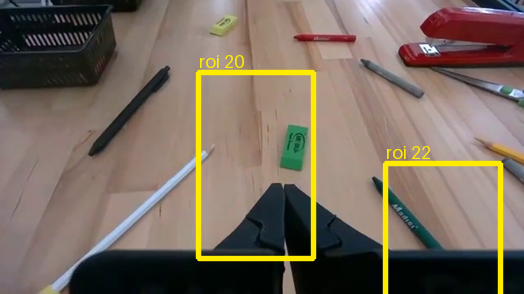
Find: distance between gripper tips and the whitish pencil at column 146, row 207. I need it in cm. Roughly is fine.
15 centimetres

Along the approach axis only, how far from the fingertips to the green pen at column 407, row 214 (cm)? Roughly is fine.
8 centimetres

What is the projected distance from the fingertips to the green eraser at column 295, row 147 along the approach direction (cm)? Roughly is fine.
14 centimetres

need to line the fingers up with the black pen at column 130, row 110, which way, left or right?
left

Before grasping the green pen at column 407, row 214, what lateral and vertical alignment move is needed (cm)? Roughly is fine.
11 centimetres to the right and 7 centimetres down

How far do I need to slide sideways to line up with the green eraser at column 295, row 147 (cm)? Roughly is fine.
2 centimetres to the right

